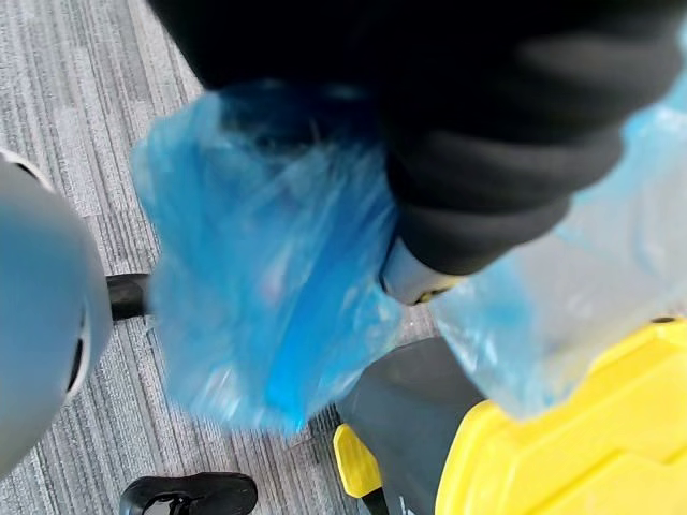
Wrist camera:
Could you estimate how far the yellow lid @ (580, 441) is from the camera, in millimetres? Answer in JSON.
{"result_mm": 232}
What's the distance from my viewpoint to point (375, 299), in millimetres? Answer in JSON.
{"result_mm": 122}
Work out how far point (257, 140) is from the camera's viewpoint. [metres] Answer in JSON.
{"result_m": 0.09}
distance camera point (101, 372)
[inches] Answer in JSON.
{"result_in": 19}
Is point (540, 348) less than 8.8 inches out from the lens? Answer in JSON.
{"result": true}
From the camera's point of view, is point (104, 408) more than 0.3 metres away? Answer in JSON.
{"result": true}
